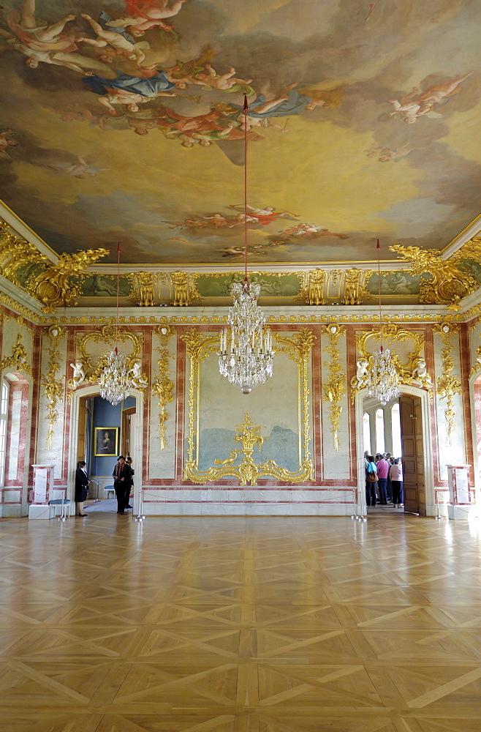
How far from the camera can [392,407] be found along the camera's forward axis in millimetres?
20500

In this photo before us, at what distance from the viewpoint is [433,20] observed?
222 inches

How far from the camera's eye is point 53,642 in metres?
4.59

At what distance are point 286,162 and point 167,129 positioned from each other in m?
1.84

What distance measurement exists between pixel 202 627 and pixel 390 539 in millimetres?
5877

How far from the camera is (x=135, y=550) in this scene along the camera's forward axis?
8914mm

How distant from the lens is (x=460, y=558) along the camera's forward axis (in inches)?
323

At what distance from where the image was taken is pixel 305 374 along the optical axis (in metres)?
14.2

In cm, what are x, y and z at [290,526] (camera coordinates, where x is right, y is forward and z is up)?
(101, 1173, -323)

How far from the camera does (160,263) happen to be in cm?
1364

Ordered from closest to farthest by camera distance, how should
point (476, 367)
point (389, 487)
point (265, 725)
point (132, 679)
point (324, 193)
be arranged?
point (265, 725)
point (132, 679)
point (324, 193)
point (476, 367)
point (389, 487)

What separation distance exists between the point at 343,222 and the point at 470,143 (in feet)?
10.6

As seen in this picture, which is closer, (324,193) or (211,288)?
(324,193)

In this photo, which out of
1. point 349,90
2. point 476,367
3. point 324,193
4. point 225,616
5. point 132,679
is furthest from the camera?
point 476,367

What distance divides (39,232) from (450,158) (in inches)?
298

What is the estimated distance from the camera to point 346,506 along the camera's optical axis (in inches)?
540

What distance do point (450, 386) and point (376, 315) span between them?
2.46 meters

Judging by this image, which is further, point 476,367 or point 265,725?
point 476,367

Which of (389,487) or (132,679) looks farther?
(389,487)

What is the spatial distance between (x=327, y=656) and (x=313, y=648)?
183mm

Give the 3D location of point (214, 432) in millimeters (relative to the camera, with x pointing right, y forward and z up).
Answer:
(-624, 14023, -1609)

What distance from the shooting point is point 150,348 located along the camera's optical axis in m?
14.4

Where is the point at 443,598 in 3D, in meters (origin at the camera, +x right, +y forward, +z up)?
(2.07, 5.95, -2.37)
